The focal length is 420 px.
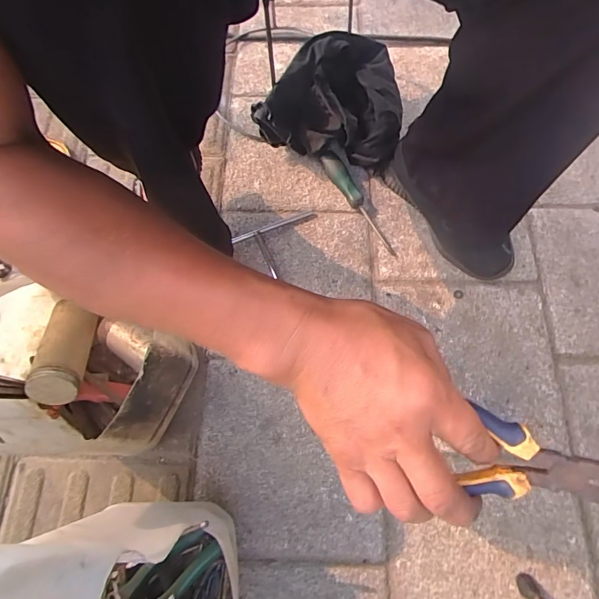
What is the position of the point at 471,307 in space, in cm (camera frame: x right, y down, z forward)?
(26.0, 1.3, 62.7)

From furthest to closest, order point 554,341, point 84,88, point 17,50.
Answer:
point 554,341, point 84,88, point 17,50

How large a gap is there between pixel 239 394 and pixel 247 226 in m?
0.27

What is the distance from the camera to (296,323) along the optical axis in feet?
0.86

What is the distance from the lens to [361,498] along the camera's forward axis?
26.7 centimetres

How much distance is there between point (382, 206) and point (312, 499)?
46.1 centimetres

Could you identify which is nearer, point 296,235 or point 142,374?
point 142,374

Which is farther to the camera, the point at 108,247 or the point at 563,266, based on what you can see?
the point at 563,266

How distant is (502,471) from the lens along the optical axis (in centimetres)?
26.7

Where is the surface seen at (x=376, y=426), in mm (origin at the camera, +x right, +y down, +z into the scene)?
(46, 76, 249)

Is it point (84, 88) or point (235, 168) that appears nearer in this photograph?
point (84, 88)

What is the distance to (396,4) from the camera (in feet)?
2.82

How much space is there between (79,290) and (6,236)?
4.9 centimetres

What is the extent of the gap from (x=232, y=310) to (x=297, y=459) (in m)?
0.36

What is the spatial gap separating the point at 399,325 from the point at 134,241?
0.17 m

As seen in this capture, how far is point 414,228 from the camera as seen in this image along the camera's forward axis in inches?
26.56

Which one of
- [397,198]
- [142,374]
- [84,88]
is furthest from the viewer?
[397,198]

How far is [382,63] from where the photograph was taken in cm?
67.8

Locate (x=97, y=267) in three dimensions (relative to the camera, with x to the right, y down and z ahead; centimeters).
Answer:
(-12.2, -1.9, 25.1)

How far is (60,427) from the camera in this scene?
532 mm

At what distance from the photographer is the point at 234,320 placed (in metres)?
0.26

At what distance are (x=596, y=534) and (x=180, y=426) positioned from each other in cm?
55.1

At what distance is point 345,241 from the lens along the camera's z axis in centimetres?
67.4
